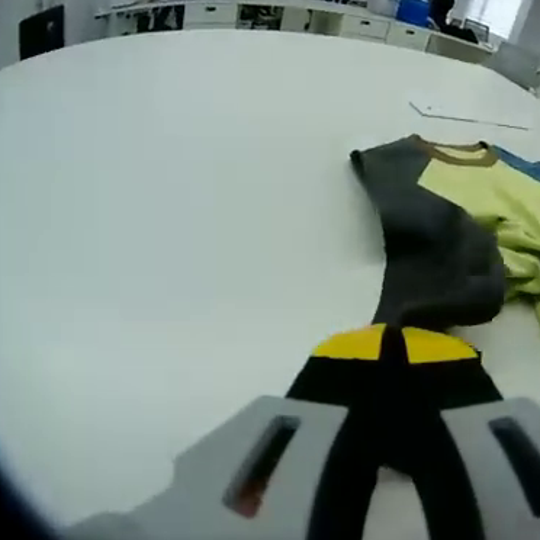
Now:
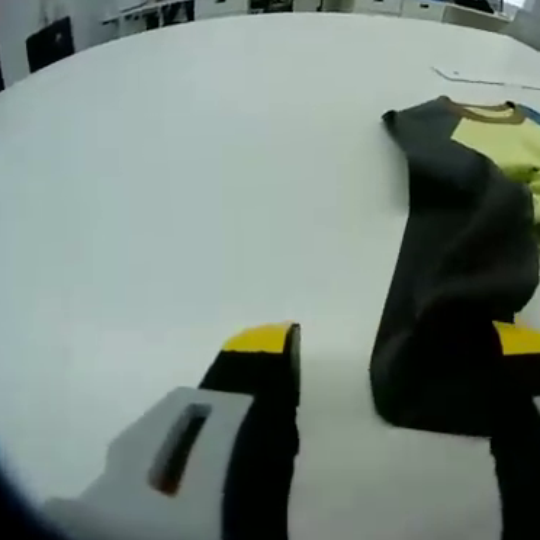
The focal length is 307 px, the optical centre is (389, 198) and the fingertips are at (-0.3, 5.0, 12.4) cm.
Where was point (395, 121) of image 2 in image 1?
[362, 161]
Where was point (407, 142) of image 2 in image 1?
[374, 186]
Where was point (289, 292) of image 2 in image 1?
[263, 320]
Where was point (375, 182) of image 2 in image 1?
[343, 222]
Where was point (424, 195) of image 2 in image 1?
[396, 243]
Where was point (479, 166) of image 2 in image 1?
[447, 214]
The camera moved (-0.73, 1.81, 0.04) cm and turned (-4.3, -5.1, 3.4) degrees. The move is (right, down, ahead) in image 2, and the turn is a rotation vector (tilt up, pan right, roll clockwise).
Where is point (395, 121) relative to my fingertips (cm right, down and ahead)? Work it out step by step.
Match in image 1: (362, 161)
Lens distortion: too large to triangulate
Estimated depth: about 30.1 cm
Right of the camera: about 0.6 cm
Down from the camera: about -7.7 cm
From the fingertips = (right, down, depth) - fingertips = (0.6, -7.7, 30.1) - (-0.3, 5.0, 12.4) = (0.9, -12.7, 17.7) cm
Between the fingers? no
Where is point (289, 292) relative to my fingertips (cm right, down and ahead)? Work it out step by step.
Match in image 1: (263, 320)
Lens distortion: too large to triangulate
Estimated depth: about 15.7 cm
Right of the camera: about -5.5 cm
Down from the camera: about 5.2 cm
From the fingertips = (right, down, depth) - fingertips = (-5.5, 5.2, 15.7) - (-0.3, 5.0, 12.4) = (-5.2, 0.2, 3.3) cm
Between the fingers? no
